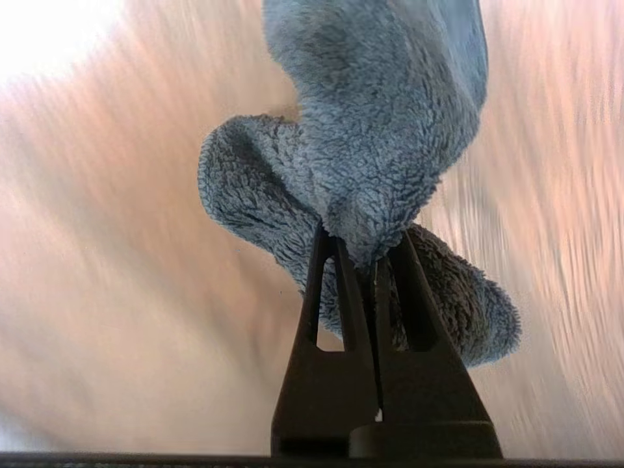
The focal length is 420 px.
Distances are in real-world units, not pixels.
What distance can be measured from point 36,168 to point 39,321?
0.503 ft

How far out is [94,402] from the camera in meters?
0.43

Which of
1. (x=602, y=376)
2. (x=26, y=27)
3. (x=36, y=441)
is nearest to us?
(x=26, y=27)

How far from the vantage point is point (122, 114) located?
0.27 m

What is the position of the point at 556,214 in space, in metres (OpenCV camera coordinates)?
(0.180, -0.015, 0.303)

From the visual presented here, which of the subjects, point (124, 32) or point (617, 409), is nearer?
point (124, 32)

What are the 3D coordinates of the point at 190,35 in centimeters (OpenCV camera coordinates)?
(-7.0, -11.4, 23.9)

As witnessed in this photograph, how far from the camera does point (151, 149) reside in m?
0.28

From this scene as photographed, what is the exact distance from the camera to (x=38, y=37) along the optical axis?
0.24 metres

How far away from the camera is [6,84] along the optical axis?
0.26m

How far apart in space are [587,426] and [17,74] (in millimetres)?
609

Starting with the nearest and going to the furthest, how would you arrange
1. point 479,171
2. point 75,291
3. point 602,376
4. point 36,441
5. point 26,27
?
point 26,27 < point 479,171 < point 75,291 < point 602,376 < point 36,441

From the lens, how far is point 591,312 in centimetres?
35.8

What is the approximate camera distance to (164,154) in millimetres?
280

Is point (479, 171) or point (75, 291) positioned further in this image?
point (75, 291)

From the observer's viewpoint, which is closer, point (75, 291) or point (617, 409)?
point (75, 291)

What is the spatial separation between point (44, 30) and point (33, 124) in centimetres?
6.1

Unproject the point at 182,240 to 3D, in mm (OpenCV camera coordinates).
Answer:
(-98, 4, 318)

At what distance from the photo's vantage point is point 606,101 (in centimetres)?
25.7

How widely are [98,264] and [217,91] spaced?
173mm

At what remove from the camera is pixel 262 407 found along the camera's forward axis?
1.427ft

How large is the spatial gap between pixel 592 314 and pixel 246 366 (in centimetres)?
31.7

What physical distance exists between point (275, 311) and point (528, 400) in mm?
288
